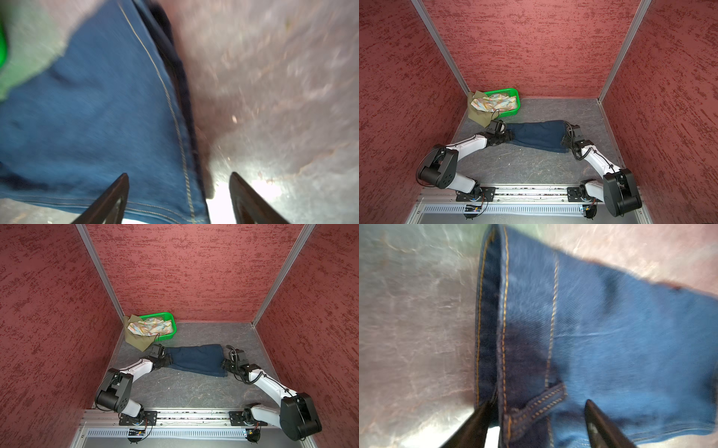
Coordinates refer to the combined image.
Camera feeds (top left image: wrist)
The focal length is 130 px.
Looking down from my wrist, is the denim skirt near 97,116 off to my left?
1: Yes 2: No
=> 1: Yes
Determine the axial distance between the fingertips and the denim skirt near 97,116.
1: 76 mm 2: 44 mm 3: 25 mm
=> 1: 76 mm
